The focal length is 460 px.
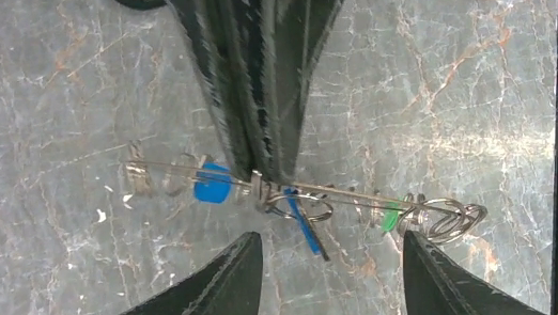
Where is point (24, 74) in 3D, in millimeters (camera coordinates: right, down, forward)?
(-211, -69, 419)

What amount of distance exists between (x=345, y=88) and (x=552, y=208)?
0.182 metres

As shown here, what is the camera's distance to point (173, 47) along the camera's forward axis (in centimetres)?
39.7

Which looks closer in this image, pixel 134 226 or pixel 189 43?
pixel 189 43

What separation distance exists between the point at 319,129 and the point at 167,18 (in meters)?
0.159

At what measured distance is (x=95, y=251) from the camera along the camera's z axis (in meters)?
0.381

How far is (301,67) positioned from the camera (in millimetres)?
114

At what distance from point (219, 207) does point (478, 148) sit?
205mm

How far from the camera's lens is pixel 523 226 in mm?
322

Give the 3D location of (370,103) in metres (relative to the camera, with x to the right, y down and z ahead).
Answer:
(0.072, -0.042, 0.359)

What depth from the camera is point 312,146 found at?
362mm

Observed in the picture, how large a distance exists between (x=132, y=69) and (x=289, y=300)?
227 mm

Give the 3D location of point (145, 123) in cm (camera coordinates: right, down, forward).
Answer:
(-10.6, -2.7, 39.1)

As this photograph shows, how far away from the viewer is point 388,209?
34.3 centimetres

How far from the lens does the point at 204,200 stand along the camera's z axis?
1.217 feet

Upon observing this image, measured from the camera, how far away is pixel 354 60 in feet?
1.205

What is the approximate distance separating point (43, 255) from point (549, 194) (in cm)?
39.8

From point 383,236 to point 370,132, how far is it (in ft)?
0.264

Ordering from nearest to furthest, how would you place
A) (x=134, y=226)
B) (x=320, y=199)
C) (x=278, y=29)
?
(x=278, y=29), (x=320, y=199), (x=134, y=226)

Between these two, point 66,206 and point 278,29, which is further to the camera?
point 66,206

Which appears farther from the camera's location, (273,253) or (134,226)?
(134,226)

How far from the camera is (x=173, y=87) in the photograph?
39.2 centimetres

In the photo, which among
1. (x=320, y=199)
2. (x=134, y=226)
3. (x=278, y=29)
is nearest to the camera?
(x=278, y=29)
